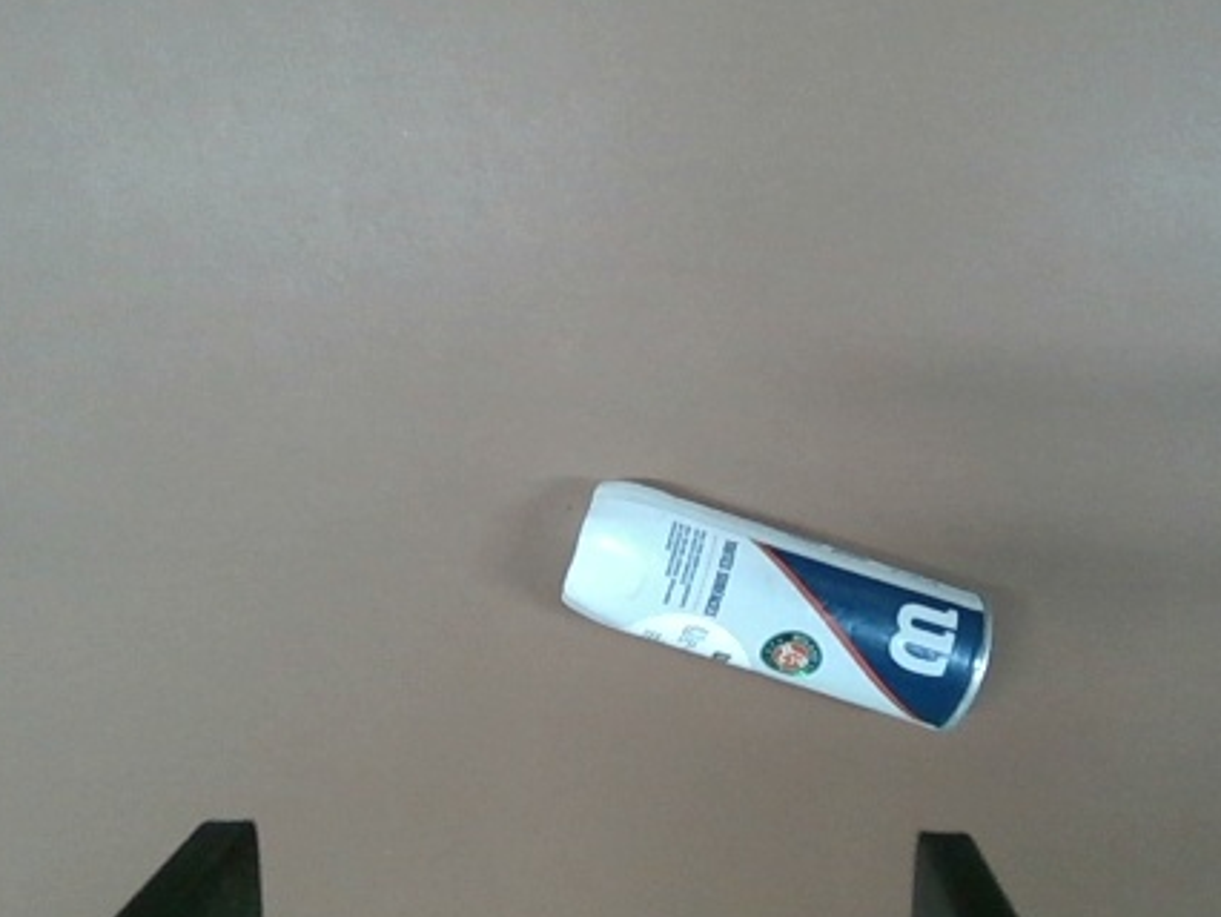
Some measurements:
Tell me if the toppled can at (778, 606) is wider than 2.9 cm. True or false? true
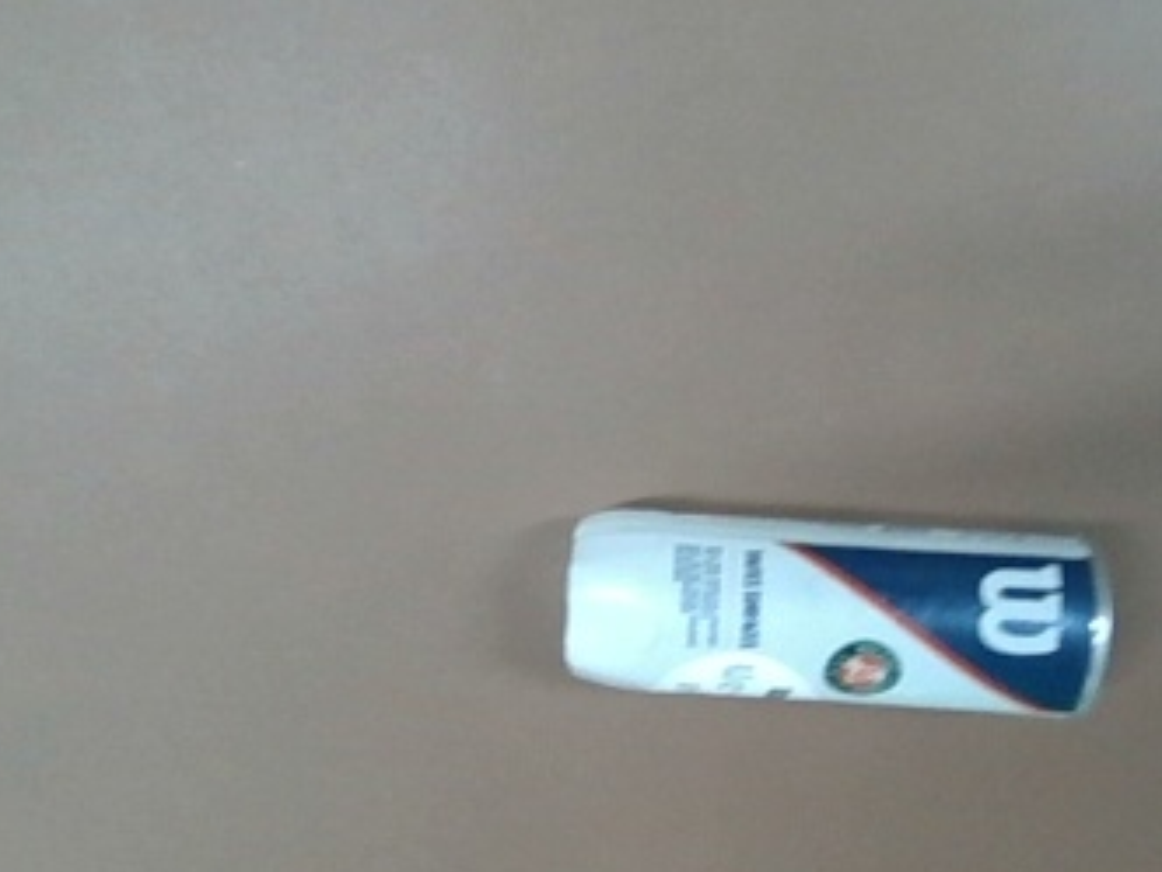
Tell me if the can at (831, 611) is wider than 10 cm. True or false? false
